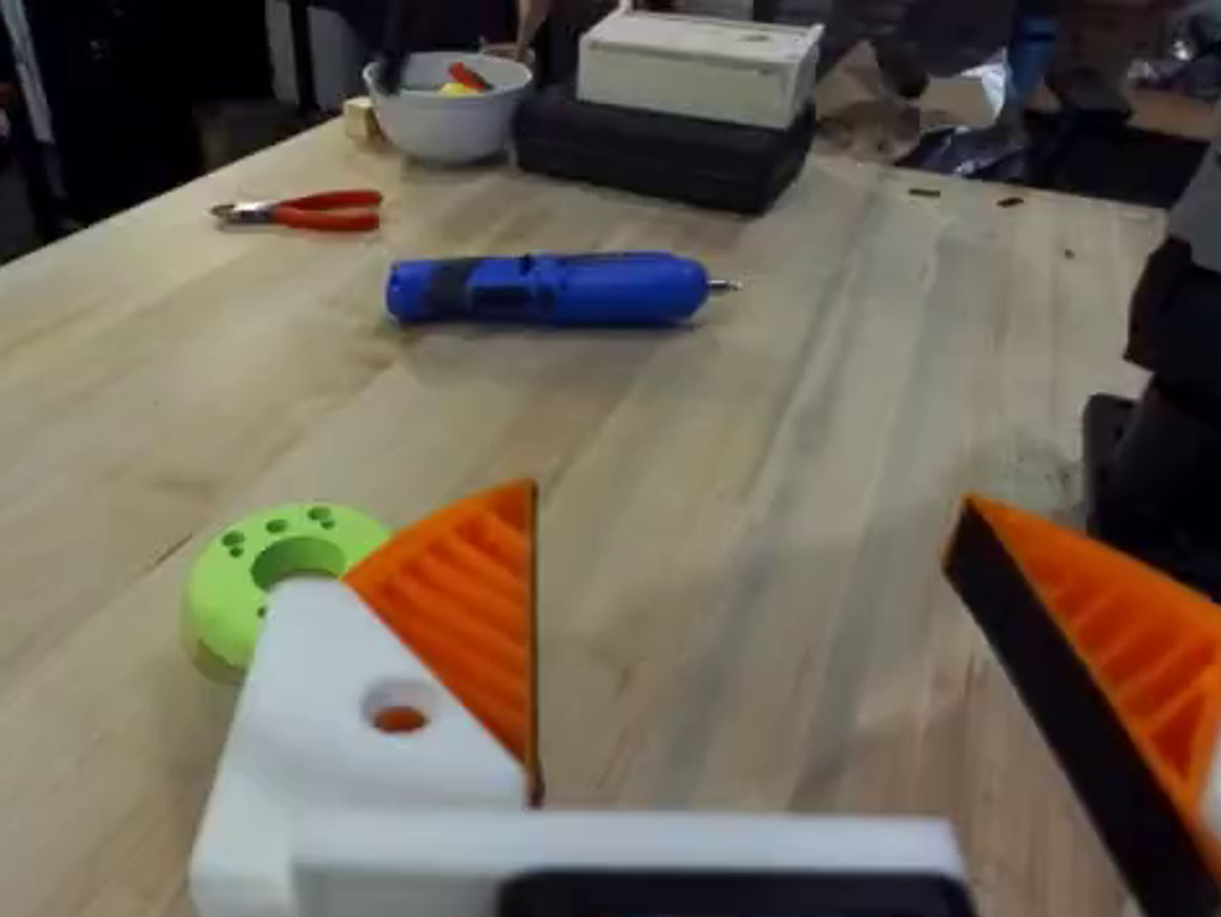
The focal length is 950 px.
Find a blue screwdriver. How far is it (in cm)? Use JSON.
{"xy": [567, 289], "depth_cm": 58.9}
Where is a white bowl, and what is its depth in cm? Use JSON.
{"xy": [448, 128], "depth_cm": 81.6}
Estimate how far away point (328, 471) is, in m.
0.482
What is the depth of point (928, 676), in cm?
38.3
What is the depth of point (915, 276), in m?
0.697
